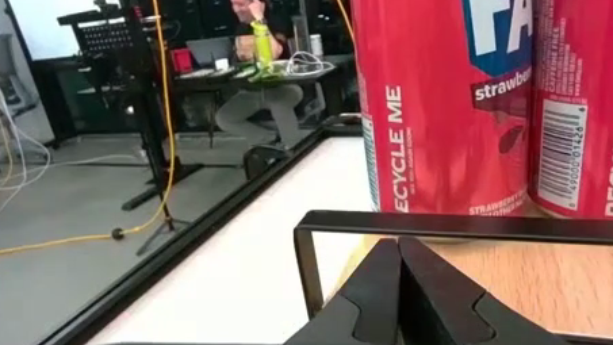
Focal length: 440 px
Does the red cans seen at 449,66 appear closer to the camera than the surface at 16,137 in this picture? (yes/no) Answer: yes
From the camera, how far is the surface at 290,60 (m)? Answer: around 2.36 meters
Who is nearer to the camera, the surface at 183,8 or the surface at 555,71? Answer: the surface at 555,71
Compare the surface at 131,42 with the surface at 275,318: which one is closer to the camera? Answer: the surface at 275,318
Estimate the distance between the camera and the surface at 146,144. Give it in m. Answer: around 2.72 meters
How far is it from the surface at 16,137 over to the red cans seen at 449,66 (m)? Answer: around 4.73 meters
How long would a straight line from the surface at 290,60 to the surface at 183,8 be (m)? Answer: around 1.25 meters
